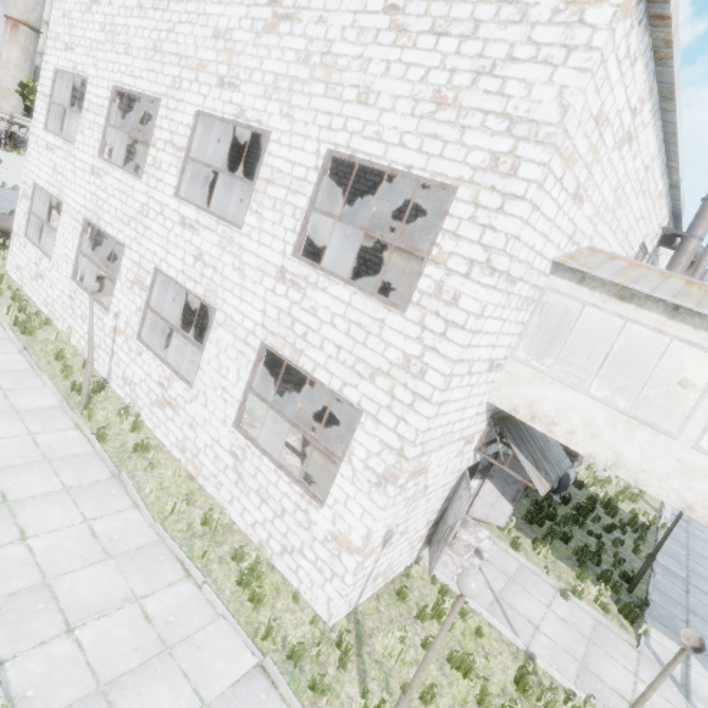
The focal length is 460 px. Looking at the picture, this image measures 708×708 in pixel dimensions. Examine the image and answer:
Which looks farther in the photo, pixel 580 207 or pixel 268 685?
pixel 580 207

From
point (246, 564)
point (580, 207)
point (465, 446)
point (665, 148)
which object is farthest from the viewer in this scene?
point (665, 148)

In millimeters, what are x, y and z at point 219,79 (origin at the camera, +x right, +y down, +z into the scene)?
(-3083, -6267, 10271)

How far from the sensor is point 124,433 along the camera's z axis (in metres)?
11.4

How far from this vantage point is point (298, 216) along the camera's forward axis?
8.92 m

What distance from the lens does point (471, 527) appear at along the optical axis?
42.1 ft

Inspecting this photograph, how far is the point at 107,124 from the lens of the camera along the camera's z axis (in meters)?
13.3

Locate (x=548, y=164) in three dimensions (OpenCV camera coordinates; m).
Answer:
(2.68, -2.62, 6.36)

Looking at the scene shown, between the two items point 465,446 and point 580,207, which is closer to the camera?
point 580,207

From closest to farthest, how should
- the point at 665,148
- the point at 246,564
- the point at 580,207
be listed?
the point at 580,207
the point at 246,564
the point at 665,148

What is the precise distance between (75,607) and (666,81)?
1309 centimetres

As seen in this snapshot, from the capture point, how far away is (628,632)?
11.9 meters

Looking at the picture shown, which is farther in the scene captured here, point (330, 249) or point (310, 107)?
point (330, 249)

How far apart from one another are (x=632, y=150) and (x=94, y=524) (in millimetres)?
12629

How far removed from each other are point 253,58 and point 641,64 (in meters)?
7.28

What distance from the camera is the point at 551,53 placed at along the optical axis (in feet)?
20.4

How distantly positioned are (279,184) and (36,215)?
12.6 m

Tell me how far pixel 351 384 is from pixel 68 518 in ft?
19.2

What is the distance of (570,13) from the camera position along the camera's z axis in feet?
19.9

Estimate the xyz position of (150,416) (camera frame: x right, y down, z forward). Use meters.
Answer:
(-5.36, 1.64, 12.02)

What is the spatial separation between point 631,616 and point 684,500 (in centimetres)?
654

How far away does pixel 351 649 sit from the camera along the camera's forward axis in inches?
328

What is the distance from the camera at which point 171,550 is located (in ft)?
28.6
